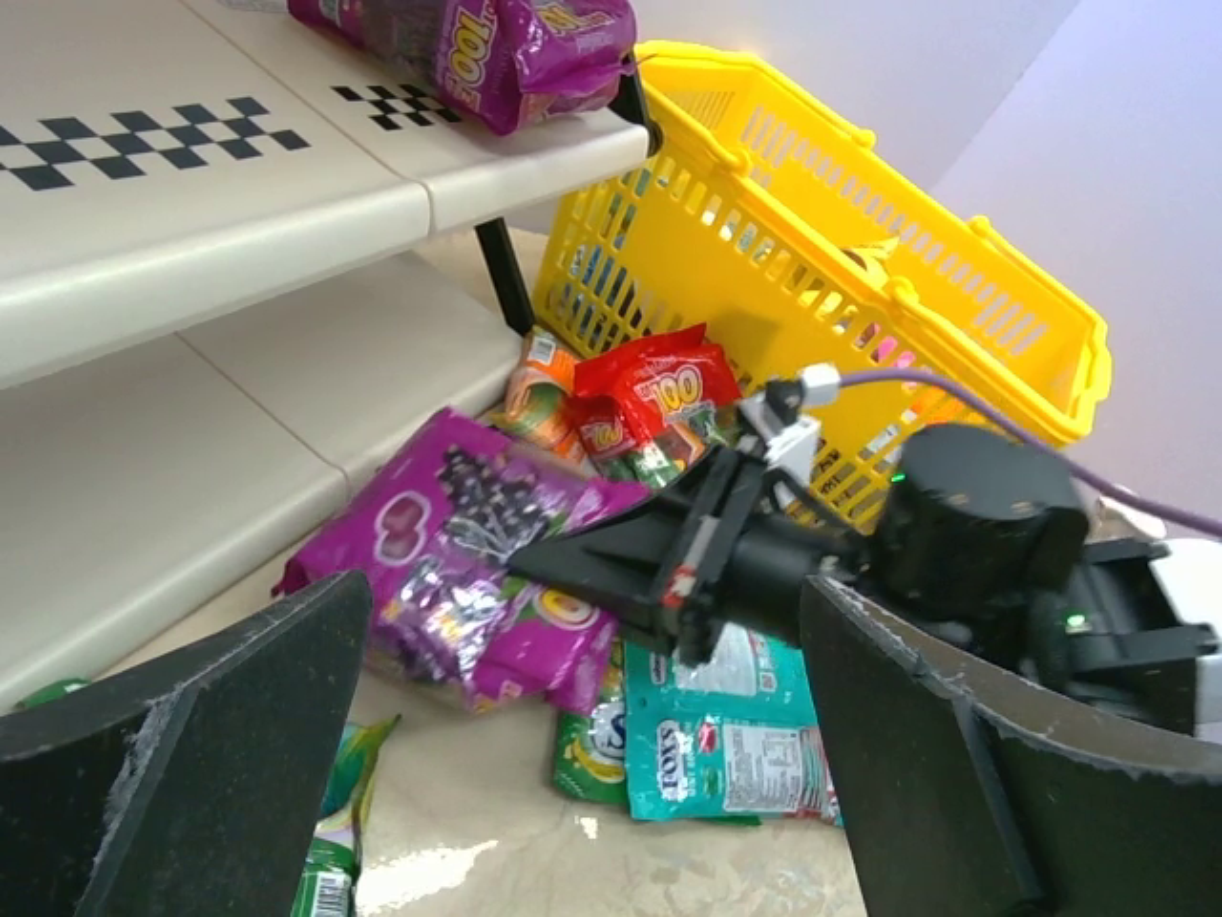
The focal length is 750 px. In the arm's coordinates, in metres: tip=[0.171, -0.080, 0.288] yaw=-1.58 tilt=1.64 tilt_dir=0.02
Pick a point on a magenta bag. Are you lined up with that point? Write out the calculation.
Magenta bag: at (464, 495)
Spot straight below the gripper: (501, 700)
Error right in the picture ~ 0.002 m
Error up in the picture ~ 0.169 m
Picture right, in the arm's axes = (cos(yaw), sin(yaw)) = (cos(-1.58), sin(-1.58)) = (-0.009, -1.000)
Picture up, in the arm's axes = (-sin(yaw), cos(yaw)) = (1.000, -0.009)
Move = error right * picture right + error up * picture up = 0.002 * (-0.009, -1.000) + 0.169 * (1.000, -0.009) = (0.169, -0.004) m
Goal = tip + move = (0.171, -0.080) + (0.169, -0.004) = (0.340, -0.084) m
Length of the move = sqrt(0.169**2 + (-0.004)**2) = 0.169 m
Lined up (within 0.02 m)? 0.169 >= 0.02, so no
